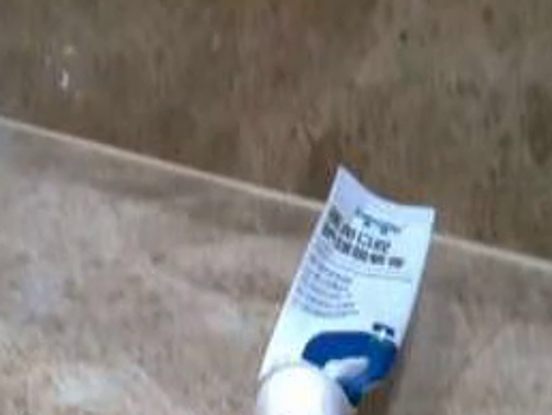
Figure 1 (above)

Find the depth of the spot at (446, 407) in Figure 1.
10.9 inches
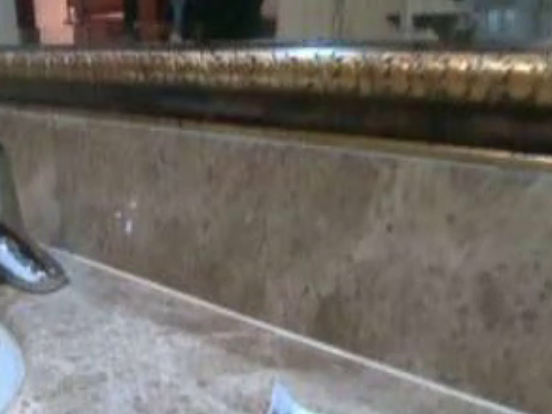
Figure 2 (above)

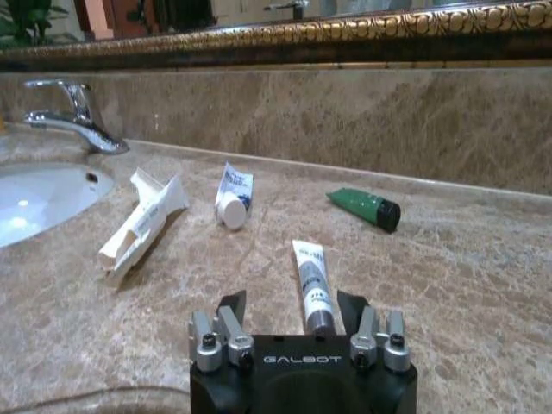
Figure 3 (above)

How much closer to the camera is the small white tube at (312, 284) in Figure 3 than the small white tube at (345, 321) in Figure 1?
1.6 inches
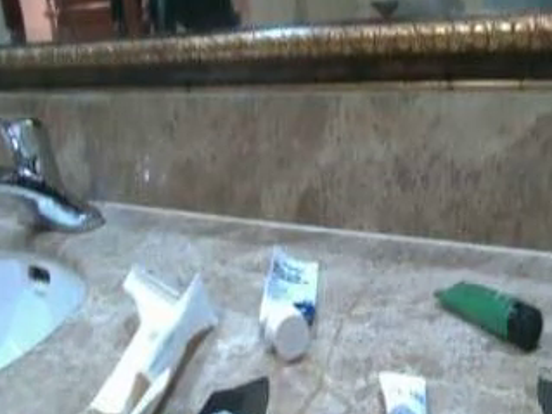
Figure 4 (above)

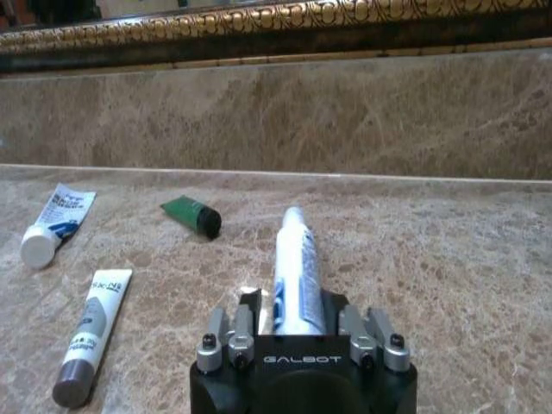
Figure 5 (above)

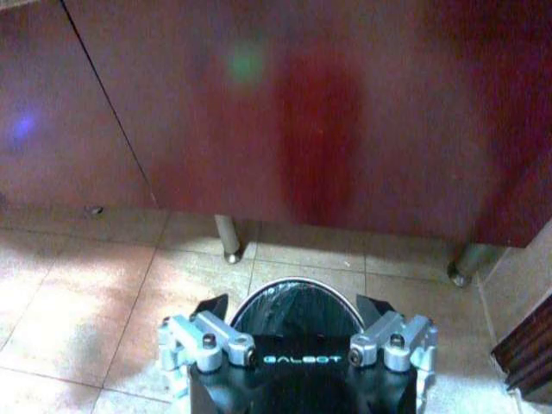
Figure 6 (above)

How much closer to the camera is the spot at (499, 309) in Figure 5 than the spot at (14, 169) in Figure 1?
11.5 inches
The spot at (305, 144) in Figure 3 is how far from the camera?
19.8 inches
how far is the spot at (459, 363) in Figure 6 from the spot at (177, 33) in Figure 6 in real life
29.3 inches
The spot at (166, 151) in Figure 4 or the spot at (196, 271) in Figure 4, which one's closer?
the spot at (196, 271) in Figure 4
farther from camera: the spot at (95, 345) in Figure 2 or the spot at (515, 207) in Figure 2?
the spot at (95, 345) in Figure 2
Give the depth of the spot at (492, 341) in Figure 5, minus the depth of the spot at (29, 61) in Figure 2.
-19.2 inches
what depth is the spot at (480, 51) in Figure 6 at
13.9 inches
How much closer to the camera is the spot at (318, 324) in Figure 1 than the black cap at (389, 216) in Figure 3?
2.0 inches
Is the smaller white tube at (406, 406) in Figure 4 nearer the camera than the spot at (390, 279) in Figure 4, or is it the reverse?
the smaller white tube at (406, 406) in Figure 4
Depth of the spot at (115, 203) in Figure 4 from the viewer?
34.1 inches
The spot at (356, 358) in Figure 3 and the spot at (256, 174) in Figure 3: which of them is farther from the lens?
the spot at (256, 174) in Figure 3
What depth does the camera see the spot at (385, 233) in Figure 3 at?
13.1 inches
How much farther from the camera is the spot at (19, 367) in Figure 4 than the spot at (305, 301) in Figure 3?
11.6 inches
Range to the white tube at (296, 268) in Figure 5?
8.6 inches
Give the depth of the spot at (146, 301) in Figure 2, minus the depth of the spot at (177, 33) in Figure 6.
7.7 inches
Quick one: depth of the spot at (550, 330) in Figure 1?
12.4 inches
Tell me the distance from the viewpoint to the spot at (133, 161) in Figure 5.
19.4 inches
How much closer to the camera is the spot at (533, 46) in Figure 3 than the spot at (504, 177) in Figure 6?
4.8 inches
